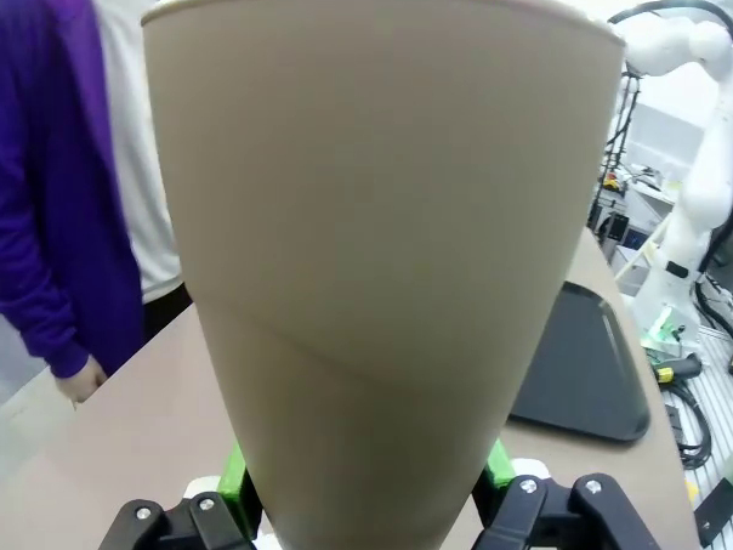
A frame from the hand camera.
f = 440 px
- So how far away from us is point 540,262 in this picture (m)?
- Depth: 0.064 m.
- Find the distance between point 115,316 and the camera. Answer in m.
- The camera is 0.570 m from point 115,316.
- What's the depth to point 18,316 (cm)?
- Around 44.9 cm.
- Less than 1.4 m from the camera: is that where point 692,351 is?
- Yes
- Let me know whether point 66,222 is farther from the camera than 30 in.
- No
